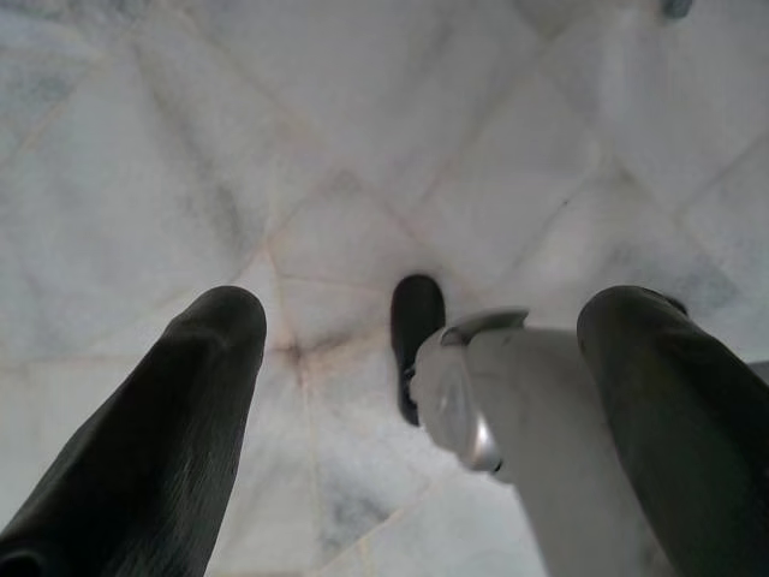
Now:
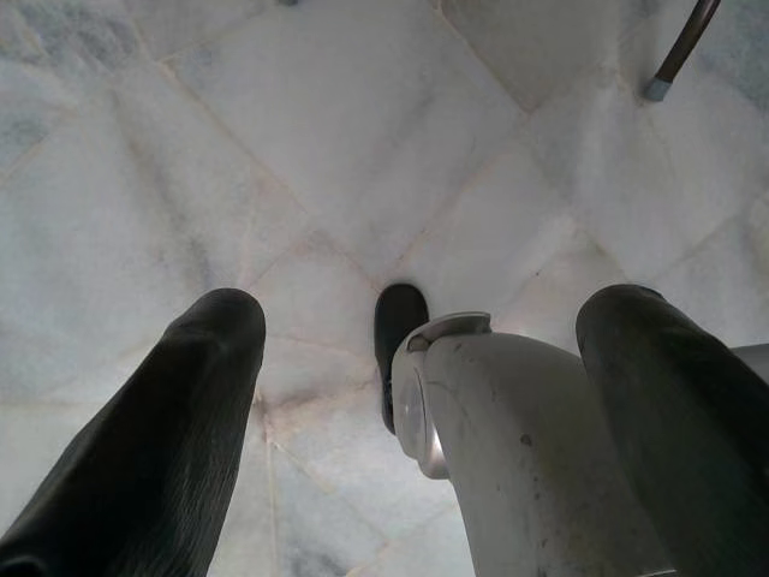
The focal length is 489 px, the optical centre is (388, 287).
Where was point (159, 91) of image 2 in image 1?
[179, 40]
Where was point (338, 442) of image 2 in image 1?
[374, 384]
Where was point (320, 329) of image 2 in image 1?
[350, 270]
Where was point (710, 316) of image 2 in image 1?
[746, 238]
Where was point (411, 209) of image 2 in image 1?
[435, 144]
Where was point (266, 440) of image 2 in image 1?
[302, 385]
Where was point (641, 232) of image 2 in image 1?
[669, 155]
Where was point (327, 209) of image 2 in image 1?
[351, 148]
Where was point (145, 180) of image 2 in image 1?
[170, 130]
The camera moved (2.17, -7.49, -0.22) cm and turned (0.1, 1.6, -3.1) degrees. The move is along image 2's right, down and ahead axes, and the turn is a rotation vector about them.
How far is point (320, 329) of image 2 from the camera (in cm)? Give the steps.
Same point in image 1: (350, 270)
Lens distortion: small
Corrected for the turn = (350, 270) rotated by (-0.1, -1.6, 3.1) degrees = (337, 268)
Parallax in y = 268 − 329 = -61 px
Pixels from centre = 268 − 287 = -19 px
Depth = (focal length × move down − pixels from centre × move ahead) / parallax = (489 × (-7.49) − (-19) × (-0.22)) / (-61) = (-3662.61 − 4.18) / (-61) = -3666.79 / (-61) = 60.1 cm
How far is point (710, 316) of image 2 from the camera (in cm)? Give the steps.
Same point in image 1: (746, 238)
Lens distortion: small
Corrected for the turn = (746, 238) rotated by (-0.1, -1.6, 3.1) degrees = (727, 258)
Parallax in y = 258 − 316 = -58 px
Pixels from centre = 258 − 287 = -29 px
Depth = (focal length × move down − pixels from centre × move ahead) / parallax = (489 × (-7.49) − (-29) × (-0.22)) / (-58) = (-3662.61 − 6.38) / (-58) = -3668.99 / (-58) = 63.3 cm
